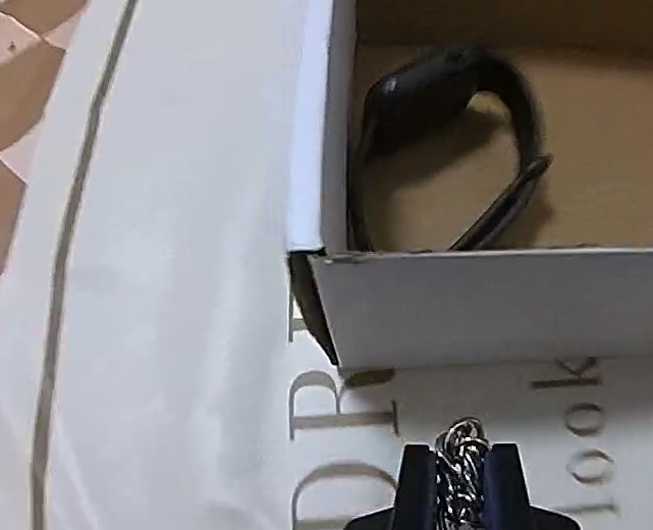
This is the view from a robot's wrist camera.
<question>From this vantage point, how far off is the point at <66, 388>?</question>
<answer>Around 16.6 centimeters.</answer>
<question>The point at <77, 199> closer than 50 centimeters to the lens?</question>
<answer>Yep.</answer>
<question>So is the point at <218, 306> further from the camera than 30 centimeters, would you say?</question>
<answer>Nope.</answer>
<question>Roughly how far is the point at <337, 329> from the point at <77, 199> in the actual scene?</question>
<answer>Around 11.1 centimeters.</answer>
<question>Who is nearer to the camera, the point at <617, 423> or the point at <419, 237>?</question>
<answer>The point at <617, 423>.</answer>
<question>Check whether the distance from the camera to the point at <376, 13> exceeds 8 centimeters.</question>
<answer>Yep.</answer>
